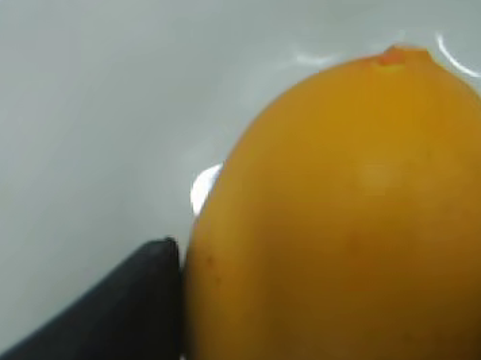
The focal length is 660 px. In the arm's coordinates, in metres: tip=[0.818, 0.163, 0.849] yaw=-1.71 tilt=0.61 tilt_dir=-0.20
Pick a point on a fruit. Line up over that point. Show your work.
Fruit: at (360, 260)
Spot straight below the gripper: (355, 311)
Error right in the image ≈ -0.001 m
Error up in the image ≈ 0.008 m
Image right, in the arm's axes = (cos(yaw), sin(yaw)) = (cos(-1.71), sin(-1.71)) = (-0.139, -0.990)
Image up, in the arm's axes = (-sin(yaw), cos(yaw)) = (0.990, -0.139)
Move = error right × image right + error up × image up = -0.001 × (-0.139, -0.990) + 0.008 × (0.990, -0.139) = (0.008, 0.000) m
Goal = tip + move = (0.818, 0.163) + (0.008, 0.000) = (0.826, 0.163) m
Length of the move = √(0.008² + 0.000²) = 0.008 m
Lined up already (within 0.02 m)? 0.008 < 0.02, so yes
